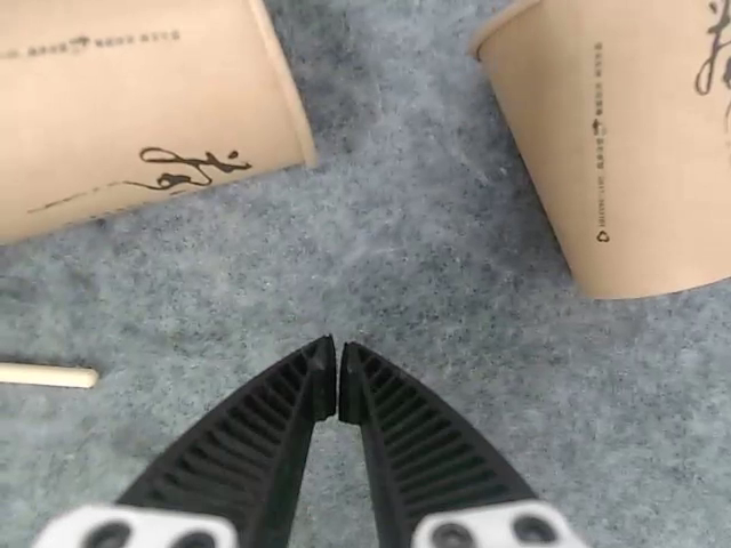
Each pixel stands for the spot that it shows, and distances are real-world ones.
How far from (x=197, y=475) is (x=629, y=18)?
0.133 meters

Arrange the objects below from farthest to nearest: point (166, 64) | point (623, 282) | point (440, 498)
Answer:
point (623, 282) → point (166, 64) → point (440, 498)

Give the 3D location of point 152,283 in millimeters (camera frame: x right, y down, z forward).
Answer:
(-66, 5, 165)

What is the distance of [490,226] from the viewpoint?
18.2 centimetres

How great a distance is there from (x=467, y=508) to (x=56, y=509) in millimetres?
137

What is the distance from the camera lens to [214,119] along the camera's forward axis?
11.3cm

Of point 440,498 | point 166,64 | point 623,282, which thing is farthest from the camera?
point 623,282

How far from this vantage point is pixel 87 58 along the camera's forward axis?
0.103 meters

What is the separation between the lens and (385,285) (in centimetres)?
17.5

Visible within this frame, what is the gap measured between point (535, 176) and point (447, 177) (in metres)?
0.031

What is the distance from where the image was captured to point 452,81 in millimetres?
183

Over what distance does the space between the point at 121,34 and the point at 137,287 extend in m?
0.083

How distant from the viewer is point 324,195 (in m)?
0.175

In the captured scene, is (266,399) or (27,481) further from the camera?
(27,481)

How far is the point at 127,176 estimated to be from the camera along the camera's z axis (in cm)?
11.9

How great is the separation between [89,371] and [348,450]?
0.084 metres

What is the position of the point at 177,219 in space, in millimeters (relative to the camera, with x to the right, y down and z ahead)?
(-59, -16, 167)

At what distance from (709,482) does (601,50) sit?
0.160 metres

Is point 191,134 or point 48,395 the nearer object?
point 191,134

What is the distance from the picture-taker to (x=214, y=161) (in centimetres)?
12.2

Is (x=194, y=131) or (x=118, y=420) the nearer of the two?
(x=194, y=131)

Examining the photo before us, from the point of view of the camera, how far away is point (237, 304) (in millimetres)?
168

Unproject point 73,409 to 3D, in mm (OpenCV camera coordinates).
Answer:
(-88, 43, 159)
